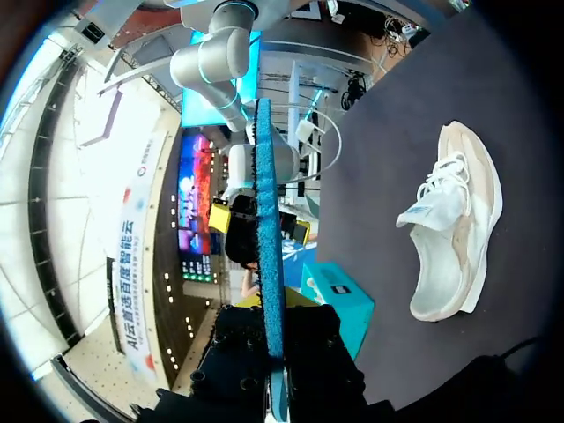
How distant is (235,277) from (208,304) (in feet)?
5.82

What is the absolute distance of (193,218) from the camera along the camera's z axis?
623.8cm

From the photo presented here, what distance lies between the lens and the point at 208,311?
6711mm

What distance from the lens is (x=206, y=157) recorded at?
19.886 ft

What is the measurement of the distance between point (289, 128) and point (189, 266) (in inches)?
246.28

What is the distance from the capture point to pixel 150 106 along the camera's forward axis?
3.96 metres

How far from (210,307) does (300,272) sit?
7.00 metres

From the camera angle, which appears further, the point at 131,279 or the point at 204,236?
the point at 204,236

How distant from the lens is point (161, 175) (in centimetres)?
489.2

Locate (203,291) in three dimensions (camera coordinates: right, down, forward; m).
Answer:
(-3.095, 3.026, 6.631)

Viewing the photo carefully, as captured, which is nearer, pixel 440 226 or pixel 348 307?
pixel 440 226

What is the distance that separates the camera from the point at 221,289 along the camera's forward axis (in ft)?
22.38

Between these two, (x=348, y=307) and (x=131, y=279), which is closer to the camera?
(x=348, y=307)

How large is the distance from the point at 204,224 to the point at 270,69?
17.756 feet

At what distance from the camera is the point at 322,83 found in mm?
2416

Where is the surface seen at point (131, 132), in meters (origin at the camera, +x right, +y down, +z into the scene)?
(-4.320, -2.433, 3.732)

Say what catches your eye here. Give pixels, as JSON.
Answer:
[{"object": "insole", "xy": [267, 247]}, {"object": "shoe", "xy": [452, 233]}]

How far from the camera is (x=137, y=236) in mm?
4656
